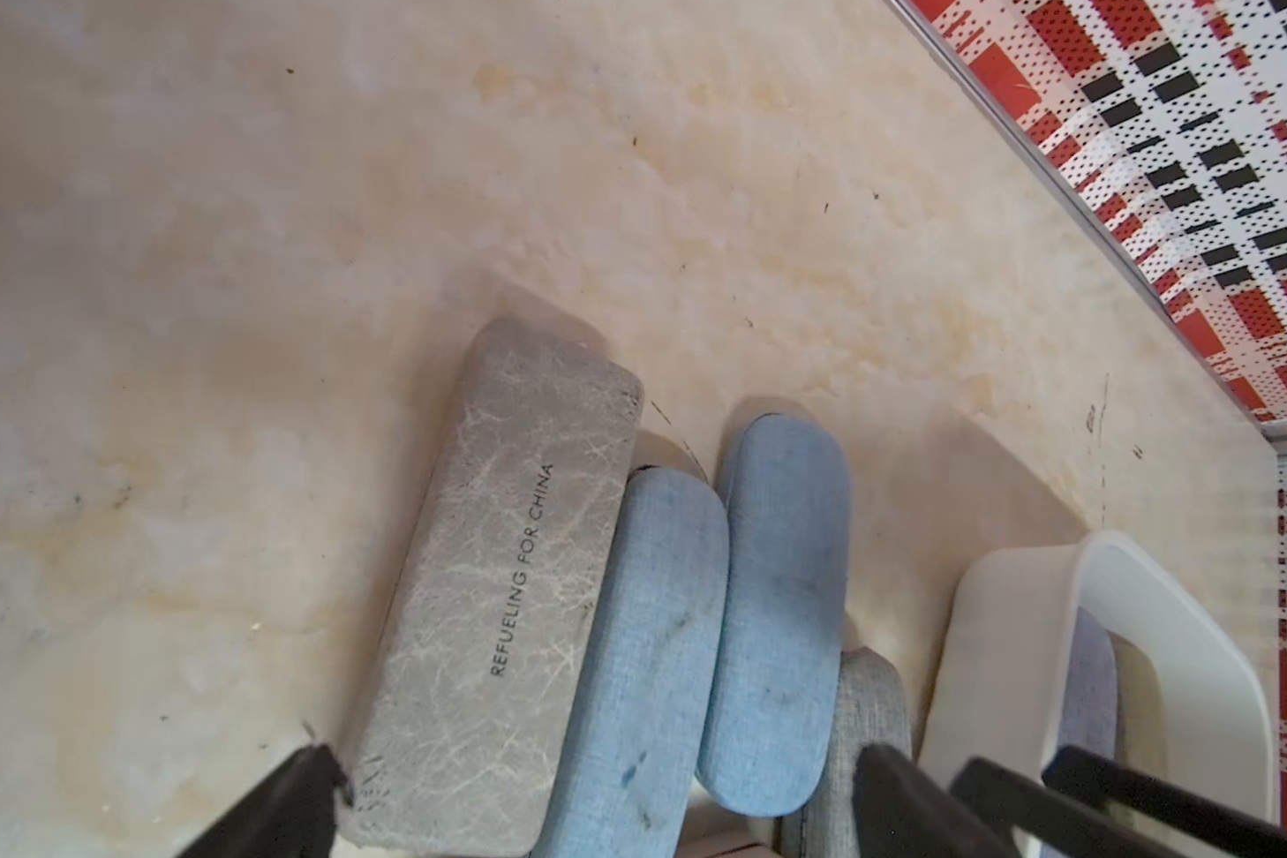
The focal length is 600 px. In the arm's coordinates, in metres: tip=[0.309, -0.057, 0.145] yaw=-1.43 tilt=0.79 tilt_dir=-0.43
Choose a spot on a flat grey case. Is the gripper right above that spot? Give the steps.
Flat grey case: at (494, 617)
Going straight down, the gripper lands at: (432, 675)
Error right in the picture ~ 0.019 m
Error up in the picture ~ 0.014 m
Picture right, in the arm's axes = (cos(yaw), sin(yaw)) = (cos(-1.43), sin(-1.43)) = (0.140, -0.990)
Picture up, in the arm's axes = (-sin(yaw), cos(yaw)) = (0.990, 0.140)
Move = error right * picture right + error up * picture up = 0.019 * (0.140, -0.990) + 0.014 * (0.990, 0.140) = (0.017, -0.017) m
New position = tip + move = (0.309, -0.057) + (0.017, -0.017) = (0.326, -0.074) m
Distance to move = sqrt(0.017**2 + (-0.017)**2) = 0.024 m
Lined up (within 0.02 m)? 0.024 >= 0.02, so no
